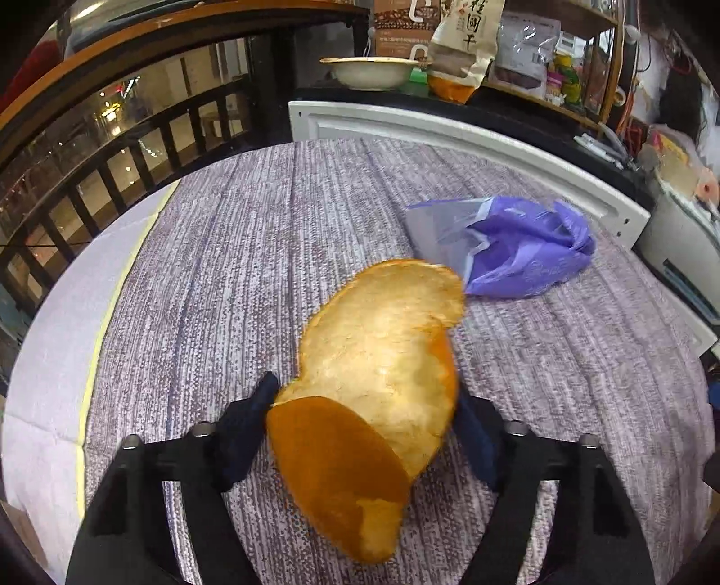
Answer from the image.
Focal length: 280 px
Question: The point at column 344, row 401 and the point at column 155, row 357: which one is nearer to the camera?
Answer: The point at column 344, row 401.

Question: Which of the point at column 270, row 401 and the point at column 153, row 350 is the camera farther from?
Answer: The point at column 153, row 350.

Question: which one is more distant the point at column 399, row 454 or the point at column 147, row 297
Answer: The point at column 147, row 297.

Question: Need depth of the point at column 443, row 402 from the camera. A rough figure will do. Don't use digits.
Answer: Nine centimetres.

